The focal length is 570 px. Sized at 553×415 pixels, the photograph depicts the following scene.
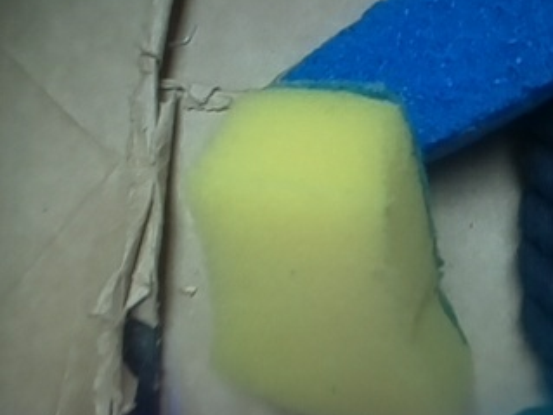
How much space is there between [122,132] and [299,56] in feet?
0.143

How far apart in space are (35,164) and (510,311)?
11.1 centimetres

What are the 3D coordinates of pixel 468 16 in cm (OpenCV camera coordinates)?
(3.1, -3.1, 9.6)

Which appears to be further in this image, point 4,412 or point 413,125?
point 4,412

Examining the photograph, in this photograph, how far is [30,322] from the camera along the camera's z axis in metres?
0.129

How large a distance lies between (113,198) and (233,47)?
0.044 m

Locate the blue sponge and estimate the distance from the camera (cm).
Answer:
[515,7], 9.3 cm

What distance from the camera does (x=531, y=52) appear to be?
0.092 meters

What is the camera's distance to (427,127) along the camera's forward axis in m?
0.097

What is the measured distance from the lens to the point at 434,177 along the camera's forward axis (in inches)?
4.68

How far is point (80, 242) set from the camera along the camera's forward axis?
0.130 m

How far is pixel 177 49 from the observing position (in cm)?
13.5

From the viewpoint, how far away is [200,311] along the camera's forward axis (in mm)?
123

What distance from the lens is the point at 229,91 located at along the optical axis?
0.429 feet

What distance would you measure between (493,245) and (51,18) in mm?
115

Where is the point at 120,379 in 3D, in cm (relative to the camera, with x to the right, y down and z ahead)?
(-2.9, 3.1, 10.1)

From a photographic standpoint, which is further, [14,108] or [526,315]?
[14,108]

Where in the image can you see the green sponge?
[333,268]
